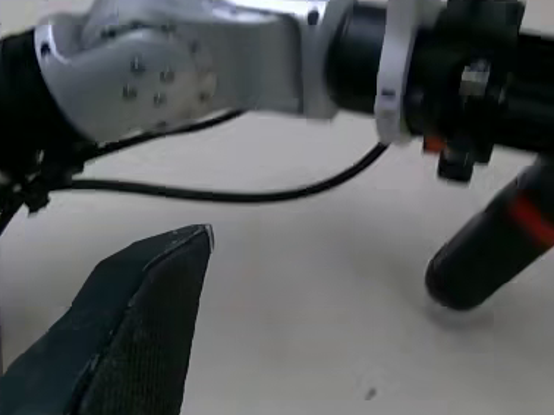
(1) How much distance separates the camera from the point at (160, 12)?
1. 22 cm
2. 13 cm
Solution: 1.
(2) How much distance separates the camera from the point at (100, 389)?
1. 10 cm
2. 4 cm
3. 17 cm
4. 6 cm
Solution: 4.
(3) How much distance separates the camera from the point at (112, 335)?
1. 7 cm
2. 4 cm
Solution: 1.
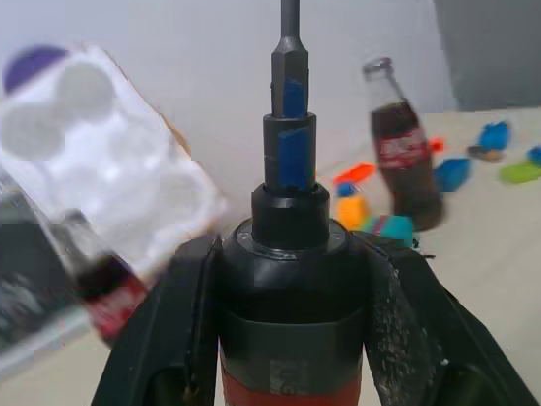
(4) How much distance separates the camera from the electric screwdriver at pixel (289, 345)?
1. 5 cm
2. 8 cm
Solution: 2.
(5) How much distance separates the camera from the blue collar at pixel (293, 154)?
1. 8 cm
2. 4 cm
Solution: 1.
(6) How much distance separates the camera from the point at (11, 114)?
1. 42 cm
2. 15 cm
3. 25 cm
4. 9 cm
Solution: 1.
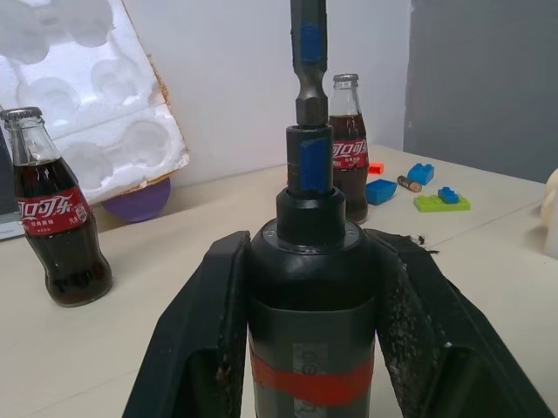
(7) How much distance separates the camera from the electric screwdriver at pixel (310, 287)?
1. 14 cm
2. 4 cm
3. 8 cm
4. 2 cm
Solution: 3.
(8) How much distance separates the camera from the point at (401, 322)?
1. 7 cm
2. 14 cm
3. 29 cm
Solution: 1.
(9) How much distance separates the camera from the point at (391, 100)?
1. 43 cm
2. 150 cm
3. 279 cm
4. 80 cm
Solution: 4.
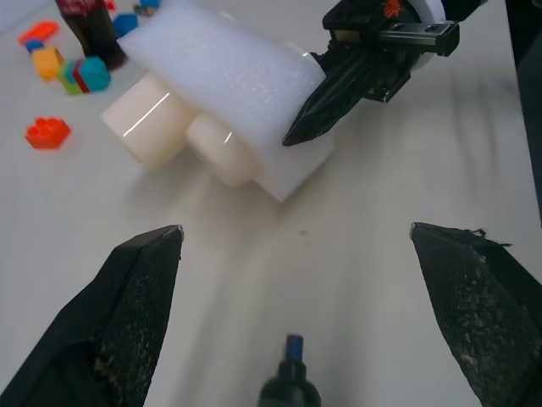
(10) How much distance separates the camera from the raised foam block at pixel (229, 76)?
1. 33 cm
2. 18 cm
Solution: 2.
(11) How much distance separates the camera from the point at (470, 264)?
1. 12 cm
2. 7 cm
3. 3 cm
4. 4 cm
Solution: 2.
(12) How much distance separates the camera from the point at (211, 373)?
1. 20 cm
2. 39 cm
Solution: 1.
